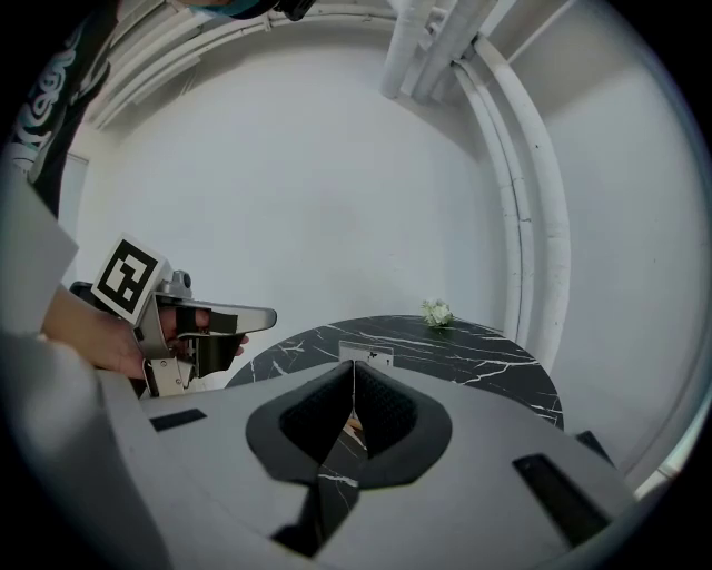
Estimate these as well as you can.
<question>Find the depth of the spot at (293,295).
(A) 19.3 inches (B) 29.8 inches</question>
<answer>(B)</answer>
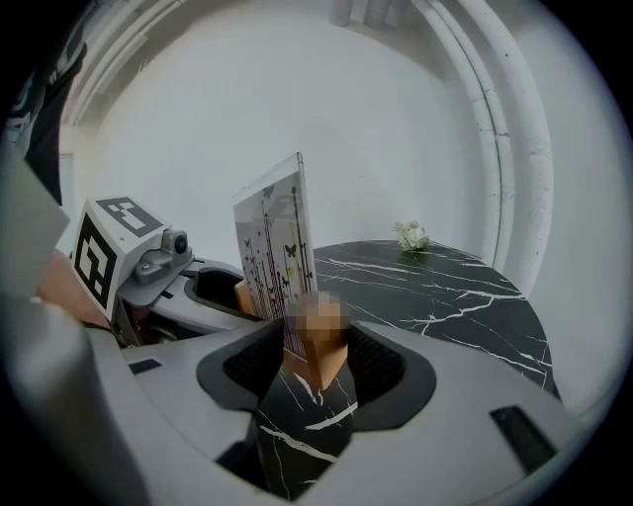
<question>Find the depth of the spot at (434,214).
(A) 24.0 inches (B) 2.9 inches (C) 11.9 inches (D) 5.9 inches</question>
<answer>(A)</answer>
